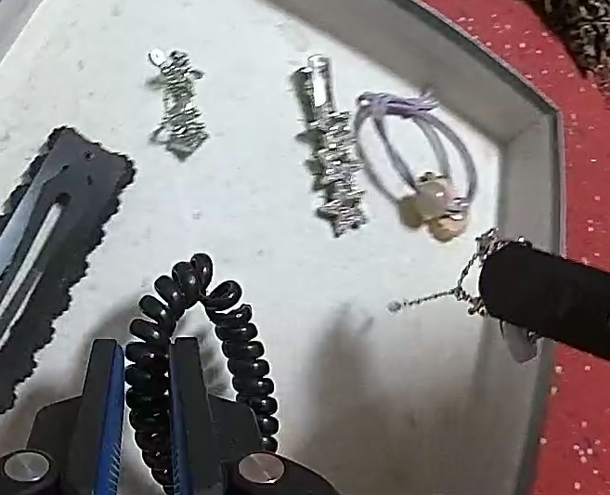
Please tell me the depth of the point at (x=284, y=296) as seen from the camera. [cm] roughly 17.8 cm
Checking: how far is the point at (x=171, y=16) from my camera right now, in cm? roughly 18.6 cm
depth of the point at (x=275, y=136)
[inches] roughly 7.5 in
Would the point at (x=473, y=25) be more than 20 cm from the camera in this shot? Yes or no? yes
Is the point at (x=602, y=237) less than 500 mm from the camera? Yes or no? yes
